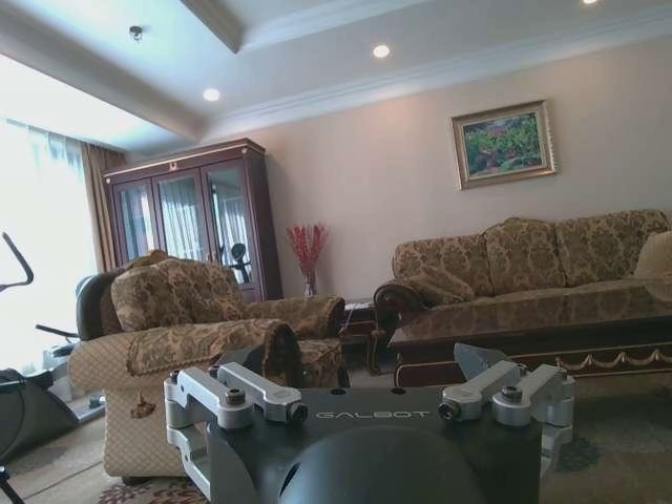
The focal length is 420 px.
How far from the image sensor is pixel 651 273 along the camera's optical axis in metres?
2.722

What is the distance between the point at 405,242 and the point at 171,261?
2150 mm

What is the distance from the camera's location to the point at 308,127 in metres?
3.860

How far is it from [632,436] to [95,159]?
4.472 metres

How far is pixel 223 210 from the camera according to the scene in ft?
12.011

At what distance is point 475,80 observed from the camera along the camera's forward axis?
11.554 feet

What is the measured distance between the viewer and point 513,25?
314.7 cm

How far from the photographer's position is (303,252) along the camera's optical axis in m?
3.689

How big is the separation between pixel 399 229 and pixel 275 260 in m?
1.176

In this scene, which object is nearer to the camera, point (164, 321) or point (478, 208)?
point (164, 321)

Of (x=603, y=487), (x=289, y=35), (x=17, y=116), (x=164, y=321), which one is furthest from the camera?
(x=17, y=116)

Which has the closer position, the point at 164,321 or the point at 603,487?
the point at 603,487

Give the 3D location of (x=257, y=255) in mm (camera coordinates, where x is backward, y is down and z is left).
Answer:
(-3562, -27, 686)

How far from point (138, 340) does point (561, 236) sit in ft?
9.677

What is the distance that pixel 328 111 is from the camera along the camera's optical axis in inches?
150.19

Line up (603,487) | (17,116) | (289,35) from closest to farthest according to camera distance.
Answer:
1. (603,487)
2. (289,35)
3. (17,116)

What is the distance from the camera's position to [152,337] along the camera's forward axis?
160.6cm

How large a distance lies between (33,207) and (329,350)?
2901 millimetres

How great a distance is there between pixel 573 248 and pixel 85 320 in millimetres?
3136

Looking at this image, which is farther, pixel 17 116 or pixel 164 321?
pixel 17 116

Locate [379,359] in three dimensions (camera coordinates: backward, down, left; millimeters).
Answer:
(-3069, 748, -311)

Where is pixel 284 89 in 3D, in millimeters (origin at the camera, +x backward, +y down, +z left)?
(-3704, -1520, 482)

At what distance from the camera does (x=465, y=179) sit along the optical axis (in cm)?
354.2
